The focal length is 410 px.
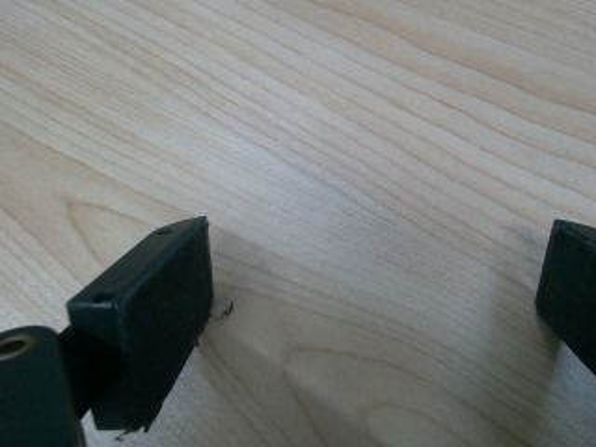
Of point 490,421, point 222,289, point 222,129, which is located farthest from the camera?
point 222,129

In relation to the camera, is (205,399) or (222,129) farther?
(222,129)

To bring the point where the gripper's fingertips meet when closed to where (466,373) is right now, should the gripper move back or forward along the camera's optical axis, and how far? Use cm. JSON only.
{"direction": "back", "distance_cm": 2.0}

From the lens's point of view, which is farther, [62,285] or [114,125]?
[114,125]

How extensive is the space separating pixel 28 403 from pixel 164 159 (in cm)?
8.7

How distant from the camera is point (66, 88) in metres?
0.144

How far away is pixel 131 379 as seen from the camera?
6.4cm

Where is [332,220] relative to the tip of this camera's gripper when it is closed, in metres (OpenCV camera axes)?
(-0.009, -0.007, 0.001)

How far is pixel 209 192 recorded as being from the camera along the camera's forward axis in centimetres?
12.0

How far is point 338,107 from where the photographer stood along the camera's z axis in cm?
13.0

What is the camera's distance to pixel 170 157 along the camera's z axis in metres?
0.127

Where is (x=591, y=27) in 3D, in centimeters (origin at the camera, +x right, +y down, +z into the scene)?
(10.7, -7.2, 13.8)

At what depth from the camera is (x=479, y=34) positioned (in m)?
0.140

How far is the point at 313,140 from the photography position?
4.93 inches

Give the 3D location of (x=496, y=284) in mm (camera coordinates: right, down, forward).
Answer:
(51, 16, 100)

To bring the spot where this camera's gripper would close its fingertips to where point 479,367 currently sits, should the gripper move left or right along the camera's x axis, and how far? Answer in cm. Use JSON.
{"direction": "right", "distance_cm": 2.4}

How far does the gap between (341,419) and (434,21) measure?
0.137 metres

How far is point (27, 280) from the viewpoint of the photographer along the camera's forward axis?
0.370ft

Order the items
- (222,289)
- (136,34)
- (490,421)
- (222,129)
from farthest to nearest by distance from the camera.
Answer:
(136,34) → (222,129) → (222,289) → (490,421)

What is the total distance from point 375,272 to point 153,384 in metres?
0.058

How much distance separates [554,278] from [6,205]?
0.145 metres

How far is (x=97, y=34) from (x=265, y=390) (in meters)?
0.141

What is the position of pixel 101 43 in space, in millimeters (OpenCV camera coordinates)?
(-71, -65, 153)

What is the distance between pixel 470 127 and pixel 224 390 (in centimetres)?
10.2

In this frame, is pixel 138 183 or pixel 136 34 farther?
pixel 136 34

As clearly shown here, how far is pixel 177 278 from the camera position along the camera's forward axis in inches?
3.05

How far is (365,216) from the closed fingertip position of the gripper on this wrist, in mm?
8
